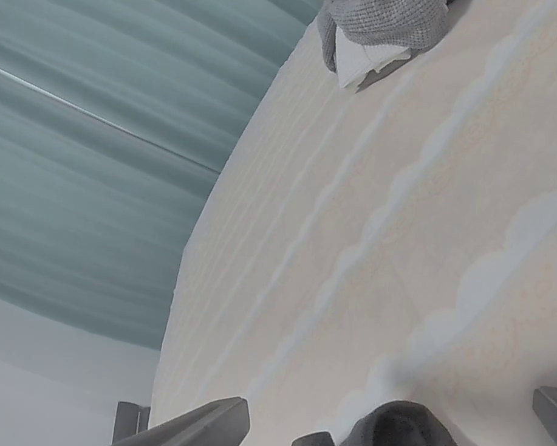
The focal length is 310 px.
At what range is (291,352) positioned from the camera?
200 mm

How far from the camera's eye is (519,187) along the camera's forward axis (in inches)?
3.57

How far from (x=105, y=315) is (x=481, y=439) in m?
2.58

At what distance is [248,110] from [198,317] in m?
1.06

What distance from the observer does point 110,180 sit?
1623mm

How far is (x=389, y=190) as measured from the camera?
0.548 feet

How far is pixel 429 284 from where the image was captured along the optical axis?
0.12 m

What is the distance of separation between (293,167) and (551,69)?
28.8cm

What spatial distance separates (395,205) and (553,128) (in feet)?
0.28

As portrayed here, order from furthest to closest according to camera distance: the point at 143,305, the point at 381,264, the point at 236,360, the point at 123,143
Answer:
the point at 143,305
the point at 123,143
the point at 236,360
the point at 381,264

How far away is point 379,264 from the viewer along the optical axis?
0.492 ft

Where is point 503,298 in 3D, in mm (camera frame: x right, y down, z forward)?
(72, 25, 82)

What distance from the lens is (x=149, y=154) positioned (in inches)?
60.77

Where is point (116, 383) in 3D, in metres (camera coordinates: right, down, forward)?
(-1.220, 1.091, 2.093)

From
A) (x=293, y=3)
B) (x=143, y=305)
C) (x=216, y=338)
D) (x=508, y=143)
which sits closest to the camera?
(x=508, y=143)

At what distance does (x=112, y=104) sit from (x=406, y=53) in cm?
153.8

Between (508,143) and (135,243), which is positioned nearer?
(508,143)

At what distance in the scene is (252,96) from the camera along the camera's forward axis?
1374 millimetres

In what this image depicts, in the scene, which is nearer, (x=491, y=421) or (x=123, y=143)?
(x=491, y=421)

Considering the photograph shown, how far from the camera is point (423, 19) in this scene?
0.17 m

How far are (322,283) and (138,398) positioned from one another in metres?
2.48

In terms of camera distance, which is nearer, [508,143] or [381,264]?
[508,143]

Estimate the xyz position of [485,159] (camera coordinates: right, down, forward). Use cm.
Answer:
(8.4, -2.8, 11.0)
